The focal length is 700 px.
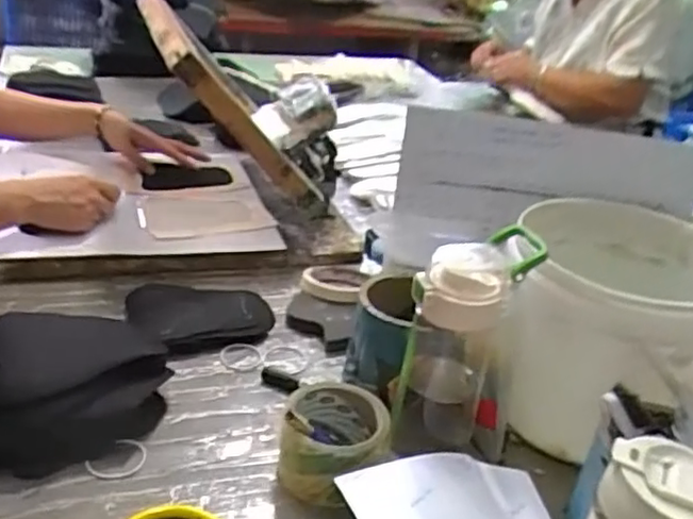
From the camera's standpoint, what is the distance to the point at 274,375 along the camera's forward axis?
2.376 ft

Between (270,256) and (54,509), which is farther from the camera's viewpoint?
(270,256)

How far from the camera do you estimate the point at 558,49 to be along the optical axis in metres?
1.60

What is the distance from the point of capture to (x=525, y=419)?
665 millimetres

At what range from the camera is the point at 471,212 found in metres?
0.79

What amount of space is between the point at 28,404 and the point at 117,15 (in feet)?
3.68

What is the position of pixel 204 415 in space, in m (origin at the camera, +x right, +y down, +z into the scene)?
(-0.137, 0.151, 0.673)

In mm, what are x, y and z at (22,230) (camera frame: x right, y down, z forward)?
(-396, -36, 850)

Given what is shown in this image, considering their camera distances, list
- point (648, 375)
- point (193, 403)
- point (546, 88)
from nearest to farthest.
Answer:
point (648, 375), point (193, 403), point (546, 88)

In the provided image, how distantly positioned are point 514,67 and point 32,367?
1358mm

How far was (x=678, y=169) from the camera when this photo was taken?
2.417 feet

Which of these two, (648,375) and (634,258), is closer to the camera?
(648,375)

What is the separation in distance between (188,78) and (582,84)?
1011mm

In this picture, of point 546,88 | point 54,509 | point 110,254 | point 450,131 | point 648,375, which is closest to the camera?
point 54,509

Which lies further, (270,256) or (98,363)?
(270,256)

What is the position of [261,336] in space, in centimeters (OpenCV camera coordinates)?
(-9.6, 8.7, 78.6)

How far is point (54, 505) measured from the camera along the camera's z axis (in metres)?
0.56

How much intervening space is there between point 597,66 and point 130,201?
1034mm

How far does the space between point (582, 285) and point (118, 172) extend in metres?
0.74

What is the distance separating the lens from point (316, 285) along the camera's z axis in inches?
34.09

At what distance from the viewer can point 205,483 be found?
59.4 centimetres

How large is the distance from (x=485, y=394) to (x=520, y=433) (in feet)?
0.20

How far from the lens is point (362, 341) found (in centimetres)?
70.5
